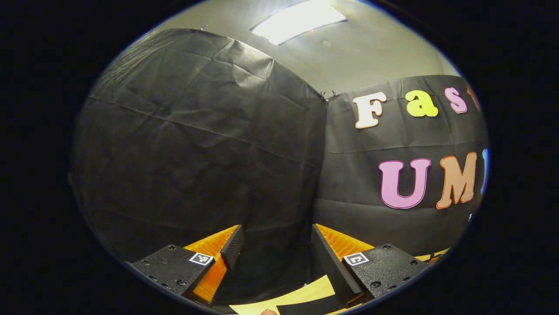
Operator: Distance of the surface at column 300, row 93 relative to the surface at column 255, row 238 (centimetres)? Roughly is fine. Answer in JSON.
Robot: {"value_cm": 100}
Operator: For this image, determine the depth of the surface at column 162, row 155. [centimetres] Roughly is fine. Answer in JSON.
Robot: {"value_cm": 33}
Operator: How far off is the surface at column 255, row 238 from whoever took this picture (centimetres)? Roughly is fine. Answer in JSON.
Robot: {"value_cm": 54}
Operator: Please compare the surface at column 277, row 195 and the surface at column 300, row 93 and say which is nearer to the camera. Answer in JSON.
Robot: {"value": "surface at column 277, row 195"}
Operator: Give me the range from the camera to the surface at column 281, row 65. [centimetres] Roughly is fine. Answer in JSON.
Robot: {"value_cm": 73}
